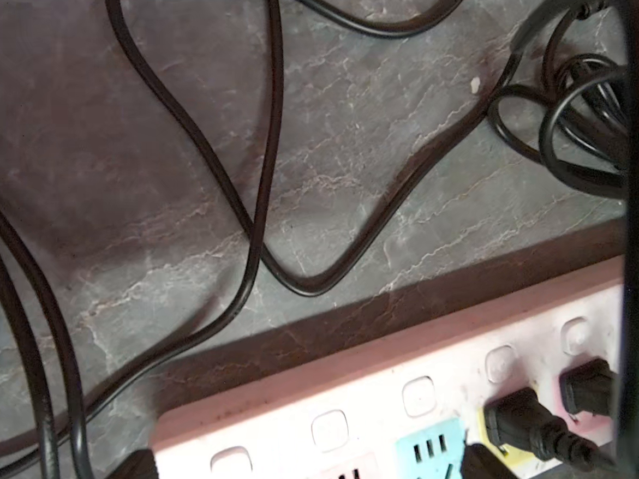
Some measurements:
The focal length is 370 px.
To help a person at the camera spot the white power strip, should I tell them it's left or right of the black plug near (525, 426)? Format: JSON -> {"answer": "left"}
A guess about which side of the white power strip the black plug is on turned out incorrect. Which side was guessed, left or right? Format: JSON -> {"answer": "left"}
